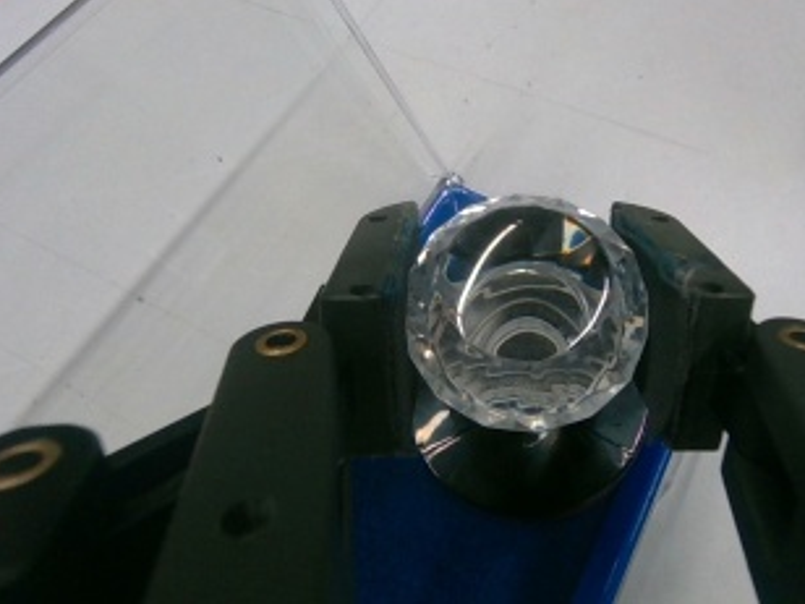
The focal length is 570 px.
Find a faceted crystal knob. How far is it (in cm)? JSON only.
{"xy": [526, 315], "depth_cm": 10.1}
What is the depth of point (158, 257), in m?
0.175
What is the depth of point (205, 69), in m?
0.209
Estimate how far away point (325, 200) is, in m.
0.180
